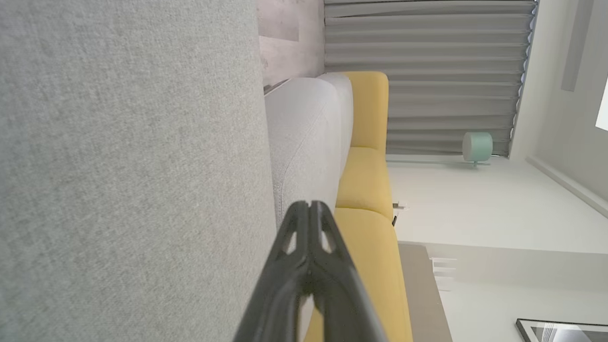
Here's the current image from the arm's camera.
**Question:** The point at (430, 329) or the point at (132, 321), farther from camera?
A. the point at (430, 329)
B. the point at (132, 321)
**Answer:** A

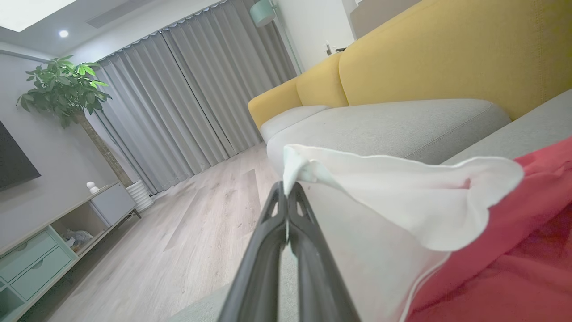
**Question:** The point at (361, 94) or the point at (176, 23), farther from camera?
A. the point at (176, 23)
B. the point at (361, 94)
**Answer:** A

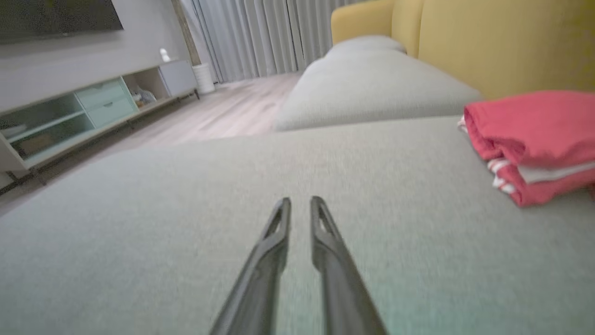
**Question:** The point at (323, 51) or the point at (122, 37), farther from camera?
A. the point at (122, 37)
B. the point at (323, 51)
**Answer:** B

